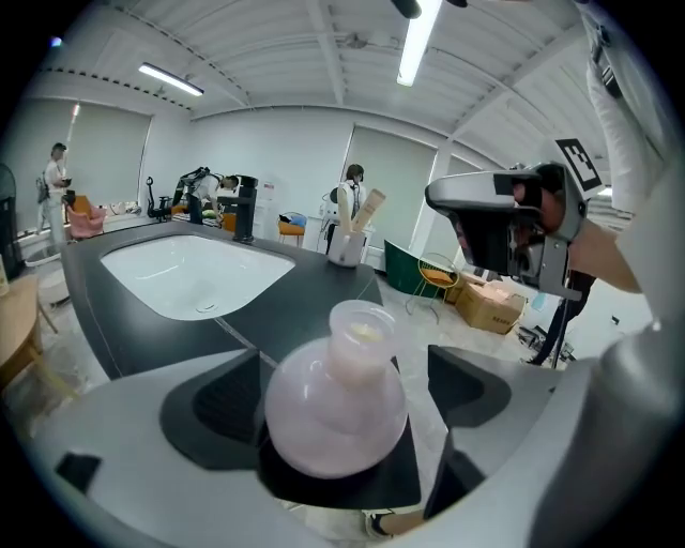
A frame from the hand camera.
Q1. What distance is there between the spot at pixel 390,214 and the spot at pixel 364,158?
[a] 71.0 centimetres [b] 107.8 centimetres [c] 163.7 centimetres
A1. [b] 107.8 centimetres

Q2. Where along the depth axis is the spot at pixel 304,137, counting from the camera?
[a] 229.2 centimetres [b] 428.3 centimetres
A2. [a] 229.2 centimetres

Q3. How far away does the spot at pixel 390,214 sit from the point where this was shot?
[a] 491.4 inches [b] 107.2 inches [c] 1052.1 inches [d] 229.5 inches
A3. [b] 107.2 inches

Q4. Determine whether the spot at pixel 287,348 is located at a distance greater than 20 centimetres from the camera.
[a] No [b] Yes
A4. [a] No

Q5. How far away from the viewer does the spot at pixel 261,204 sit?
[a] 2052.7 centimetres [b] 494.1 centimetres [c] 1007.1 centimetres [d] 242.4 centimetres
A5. [d] 242.4 centimetres

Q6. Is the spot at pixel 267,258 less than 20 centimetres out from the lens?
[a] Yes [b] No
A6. [b] No

